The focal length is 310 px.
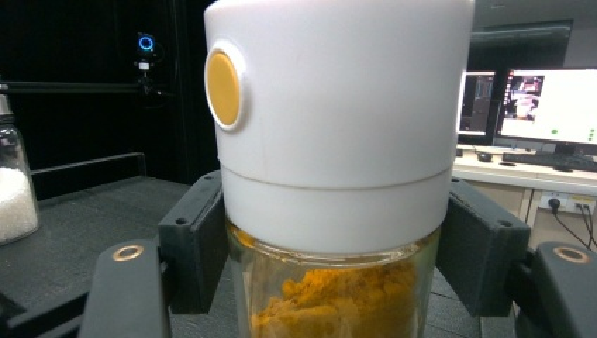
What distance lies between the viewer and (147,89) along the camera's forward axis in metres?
1.239

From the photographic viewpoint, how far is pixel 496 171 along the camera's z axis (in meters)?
1.249

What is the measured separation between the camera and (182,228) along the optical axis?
0.068 m

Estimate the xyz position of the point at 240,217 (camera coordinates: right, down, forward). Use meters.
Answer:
(-0.013, 0.011, 0.069)

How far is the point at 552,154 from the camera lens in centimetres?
151.1

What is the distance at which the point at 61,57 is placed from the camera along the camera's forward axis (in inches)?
40.27

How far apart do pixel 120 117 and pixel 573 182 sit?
70.28 inches

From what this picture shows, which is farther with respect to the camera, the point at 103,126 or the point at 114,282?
the point at 103,126

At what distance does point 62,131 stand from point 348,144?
1.294 m

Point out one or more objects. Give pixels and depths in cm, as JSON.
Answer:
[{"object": "jar", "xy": [338, 296], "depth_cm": 6.4}]

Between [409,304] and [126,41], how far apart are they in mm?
1438

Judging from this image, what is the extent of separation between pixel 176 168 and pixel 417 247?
147.1 centimetres

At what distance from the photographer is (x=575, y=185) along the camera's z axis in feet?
3.709

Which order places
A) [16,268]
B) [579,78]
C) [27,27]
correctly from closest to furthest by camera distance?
[16,268], [27,27], [579,78]

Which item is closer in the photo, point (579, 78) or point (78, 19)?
point (78, 19)

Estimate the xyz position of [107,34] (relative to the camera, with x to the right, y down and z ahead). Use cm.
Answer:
(-71.9, -50.8, 114.7)

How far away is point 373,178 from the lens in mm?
56

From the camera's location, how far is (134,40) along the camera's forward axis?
1.206m
